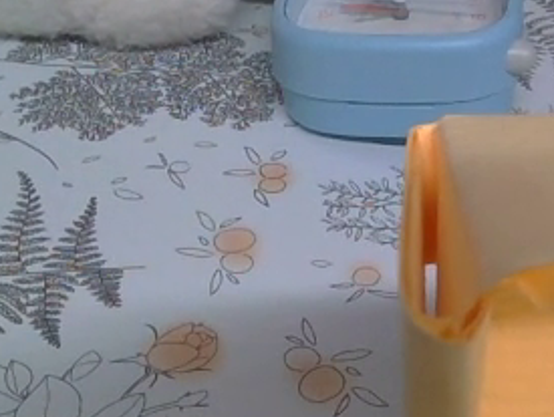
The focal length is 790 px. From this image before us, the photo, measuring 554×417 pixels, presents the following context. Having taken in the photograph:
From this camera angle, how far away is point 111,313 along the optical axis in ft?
0.753

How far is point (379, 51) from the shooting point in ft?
0.849

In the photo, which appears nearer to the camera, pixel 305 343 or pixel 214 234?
pixel 305 343

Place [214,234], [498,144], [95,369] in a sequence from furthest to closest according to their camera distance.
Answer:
[214,234] > [95,369] > [498,144]

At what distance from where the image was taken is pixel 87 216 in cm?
26.1

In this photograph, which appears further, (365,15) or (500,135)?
(365,15)

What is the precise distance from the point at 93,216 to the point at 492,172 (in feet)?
0.672

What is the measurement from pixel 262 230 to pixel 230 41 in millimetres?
120

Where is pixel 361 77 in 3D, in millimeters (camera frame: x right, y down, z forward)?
(29, -44, 266)

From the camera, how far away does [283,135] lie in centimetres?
29.4

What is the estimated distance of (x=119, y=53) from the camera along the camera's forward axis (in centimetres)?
33.6

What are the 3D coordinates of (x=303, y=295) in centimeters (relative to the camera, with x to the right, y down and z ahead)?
(0.8, 2.6, 23.4)

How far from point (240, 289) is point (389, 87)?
0.086 meters

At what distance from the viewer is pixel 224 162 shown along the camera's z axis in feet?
0.927

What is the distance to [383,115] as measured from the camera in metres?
0.275

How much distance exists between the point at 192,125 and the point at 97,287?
83mm

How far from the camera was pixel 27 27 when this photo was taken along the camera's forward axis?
327 millimetres

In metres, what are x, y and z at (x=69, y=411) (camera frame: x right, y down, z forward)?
(-0.051, 0.051, 0.205)

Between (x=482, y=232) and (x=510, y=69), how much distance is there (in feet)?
0.718

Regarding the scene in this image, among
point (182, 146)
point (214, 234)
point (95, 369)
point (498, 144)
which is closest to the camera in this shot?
point (498, 144)

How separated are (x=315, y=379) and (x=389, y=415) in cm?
2.3

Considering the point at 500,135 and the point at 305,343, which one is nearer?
the point at 500,135

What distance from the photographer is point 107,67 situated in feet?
1.076
